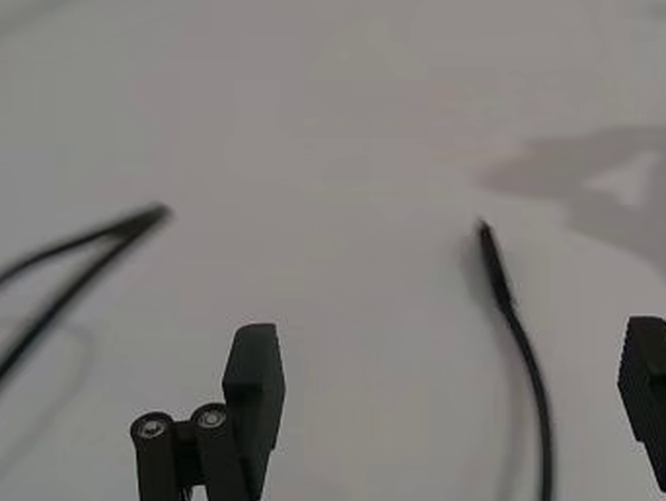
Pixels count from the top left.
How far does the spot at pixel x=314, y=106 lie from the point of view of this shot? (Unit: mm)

437 mm

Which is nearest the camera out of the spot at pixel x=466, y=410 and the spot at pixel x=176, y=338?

the spot at pixel x=466, y=410

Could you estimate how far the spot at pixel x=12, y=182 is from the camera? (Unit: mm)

442 mm

